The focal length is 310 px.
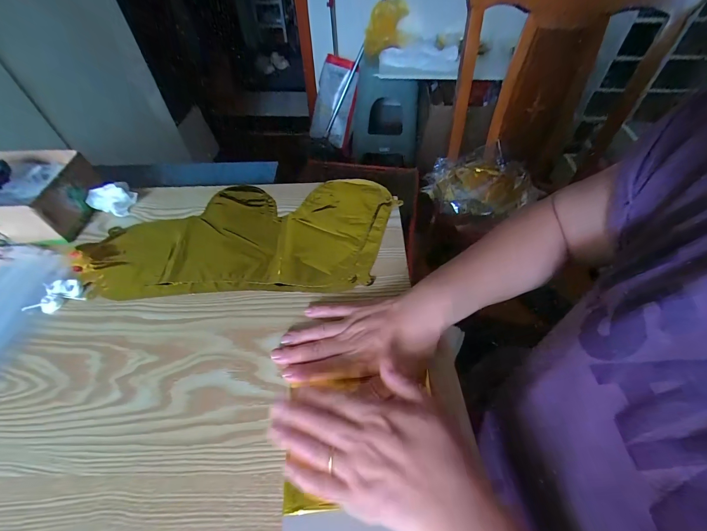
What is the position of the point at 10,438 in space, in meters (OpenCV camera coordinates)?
(-0.313, 0.158, 0.281)

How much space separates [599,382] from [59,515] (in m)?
0.413

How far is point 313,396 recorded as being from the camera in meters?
0.256

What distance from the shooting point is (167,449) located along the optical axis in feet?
0.900

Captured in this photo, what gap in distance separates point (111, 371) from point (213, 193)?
0.942 feet

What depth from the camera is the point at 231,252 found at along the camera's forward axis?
42.4cm

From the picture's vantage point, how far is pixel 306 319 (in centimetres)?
34.9

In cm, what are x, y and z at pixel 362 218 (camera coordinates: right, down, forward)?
(1.3, -7.0, 45.8)

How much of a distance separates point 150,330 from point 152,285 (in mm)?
66

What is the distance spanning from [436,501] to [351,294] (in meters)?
0.220

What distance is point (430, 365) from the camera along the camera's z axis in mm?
288

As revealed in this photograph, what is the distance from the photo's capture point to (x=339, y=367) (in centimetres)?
29.8

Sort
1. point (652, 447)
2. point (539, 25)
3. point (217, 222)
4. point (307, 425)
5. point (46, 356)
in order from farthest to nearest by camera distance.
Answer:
1. point (539, 25)
2. point (217, 222)
3. point (46, 356)
4. point (307, 425)
5. point (652, 447)

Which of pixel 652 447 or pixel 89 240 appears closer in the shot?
pixel 652 447

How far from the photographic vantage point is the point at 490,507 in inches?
7.03

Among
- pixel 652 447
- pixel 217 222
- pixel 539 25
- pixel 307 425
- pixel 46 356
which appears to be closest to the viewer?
pixel 652 447

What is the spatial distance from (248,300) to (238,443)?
15.2 centimetres

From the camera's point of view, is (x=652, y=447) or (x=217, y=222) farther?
(x=217, y=222)

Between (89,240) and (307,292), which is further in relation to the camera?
(89,240)

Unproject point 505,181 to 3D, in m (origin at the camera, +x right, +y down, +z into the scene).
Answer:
(0.421, -0.234, 0.853)

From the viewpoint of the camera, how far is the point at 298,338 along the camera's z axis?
1.064 feet

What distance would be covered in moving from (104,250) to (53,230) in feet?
0.221

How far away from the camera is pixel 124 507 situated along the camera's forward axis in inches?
9.83
